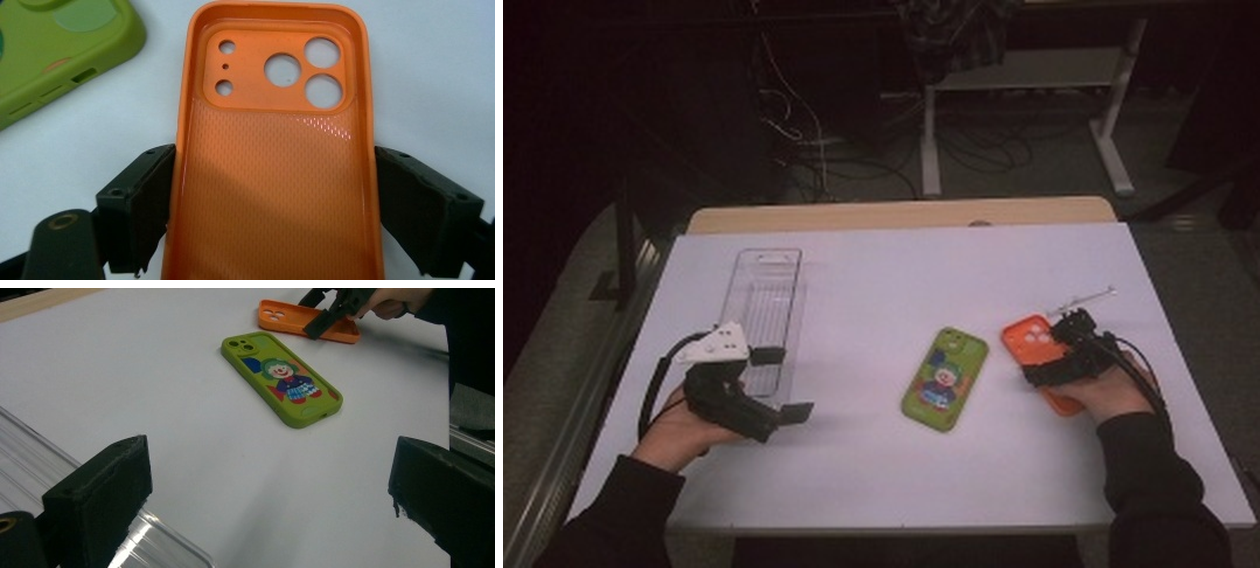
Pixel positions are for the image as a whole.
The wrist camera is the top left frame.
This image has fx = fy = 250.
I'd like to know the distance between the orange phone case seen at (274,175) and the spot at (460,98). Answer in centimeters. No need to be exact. 9 cm
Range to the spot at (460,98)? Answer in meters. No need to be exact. 0.11 m
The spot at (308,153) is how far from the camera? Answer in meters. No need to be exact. 0.09 m
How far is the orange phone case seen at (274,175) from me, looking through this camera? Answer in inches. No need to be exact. 3 in
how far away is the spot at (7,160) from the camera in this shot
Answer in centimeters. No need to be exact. 11 cm
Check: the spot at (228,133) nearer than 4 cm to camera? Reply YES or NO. NO
